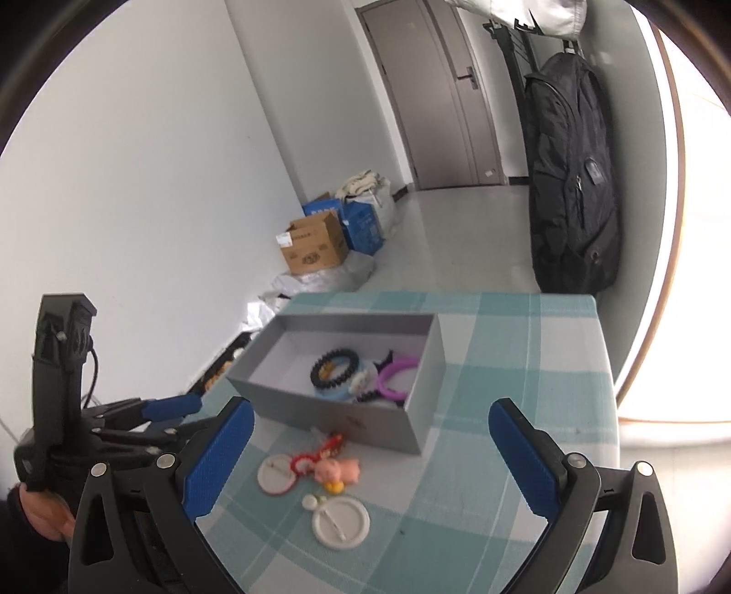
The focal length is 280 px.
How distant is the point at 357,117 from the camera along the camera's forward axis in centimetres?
174.6

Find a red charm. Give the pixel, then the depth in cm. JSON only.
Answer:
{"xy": [320, 453], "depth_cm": 20.4}

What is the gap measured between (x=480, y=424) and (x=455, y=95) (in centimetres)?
251.5

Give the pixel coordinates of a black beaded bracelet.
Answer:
[334,366]

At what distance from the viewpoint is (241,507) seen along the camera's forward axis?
0.185 meters

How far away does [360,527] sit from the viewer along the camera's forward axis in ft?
0.513

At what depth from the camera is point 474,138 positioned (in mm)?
1913

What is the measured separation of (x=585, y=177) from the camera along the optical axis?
284 mm

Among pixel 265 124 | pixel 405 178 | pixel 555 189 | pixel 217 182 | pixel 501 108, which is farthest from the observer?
pixel 405 178

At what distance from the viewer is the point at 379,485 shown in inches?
7.19

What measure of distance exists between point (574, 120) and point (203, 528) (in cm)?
64.4

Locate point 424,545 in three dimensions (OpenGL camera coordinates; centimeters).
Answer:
(3.3, -14.7, -13.6)

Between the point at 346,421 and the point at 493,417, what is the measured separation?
12.3cm

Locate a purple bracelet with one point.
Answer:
(398, 377)

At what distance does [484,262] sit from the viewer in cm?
118.1

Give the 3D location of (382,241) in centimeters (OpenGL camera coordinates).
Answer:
(5.7, 44.7, -161.6)

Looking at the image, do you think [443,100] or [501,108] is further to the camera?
[443,100]

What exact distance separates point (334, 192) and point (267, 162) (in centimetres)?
55.9

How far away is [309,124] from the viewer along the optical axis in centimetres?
136.7

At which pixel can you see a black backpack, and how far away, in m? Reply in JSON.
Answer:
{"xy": [571, 183], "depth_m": 0.301}

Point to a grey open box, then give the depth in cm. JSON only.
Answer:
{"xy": [320, 409], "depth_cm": 19.8}

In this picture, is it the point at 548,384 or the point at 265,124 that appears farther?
the point at 265,124
